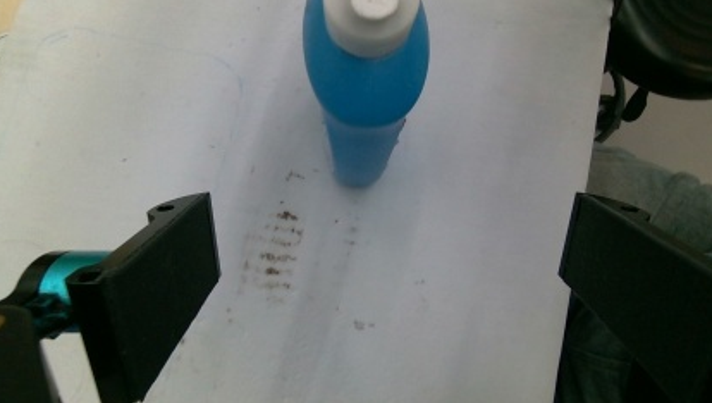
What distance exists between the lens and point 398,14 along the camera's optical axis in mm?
117

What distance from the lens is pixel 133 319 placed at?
68 millimetres

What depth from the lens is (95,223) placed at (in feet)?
0.97

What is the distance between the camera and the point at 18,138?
30.3 centimetres

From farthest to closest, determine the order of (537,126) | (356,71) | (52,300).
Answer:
(537,126) > (356,71) > (52,300)

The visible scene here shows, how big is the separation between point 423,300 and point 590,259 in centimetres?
21.6

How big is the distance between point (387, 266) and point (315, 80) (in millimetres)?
185

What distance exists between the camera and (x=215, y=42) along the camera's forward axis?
12.52 inches

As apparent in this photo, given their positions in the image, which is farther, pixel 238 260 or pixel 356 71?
pixel 238 260

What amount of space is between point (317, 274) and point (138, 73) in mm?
226

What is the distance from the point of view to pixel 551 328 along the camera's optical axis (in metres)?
0.30

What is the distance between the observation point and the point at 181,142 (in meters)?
0.31

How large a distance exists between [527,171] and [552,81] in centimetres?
8.5

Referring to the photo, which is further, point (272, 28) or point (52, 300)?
point (272, 28)

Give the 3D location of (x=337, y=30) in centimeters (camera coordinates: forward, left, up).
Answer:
(12.4, 0.6, 5.7)

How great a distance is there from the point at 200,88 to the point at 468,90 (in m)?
0.23

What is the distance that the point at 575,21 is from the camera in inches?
13.12

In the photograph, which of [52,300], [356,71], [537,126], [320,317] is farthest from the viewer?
[537,126]

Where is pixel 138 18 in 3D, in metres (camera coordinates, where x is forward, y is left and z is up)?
(0.318, 0.187, 0.158)

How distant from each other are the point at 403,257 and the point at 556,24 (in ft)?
0.82

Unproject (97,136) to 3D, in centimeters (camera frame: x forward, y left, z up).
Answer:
(30.5, 21.3, 5.3)

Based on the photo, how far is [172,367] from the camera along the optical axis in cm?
28.6
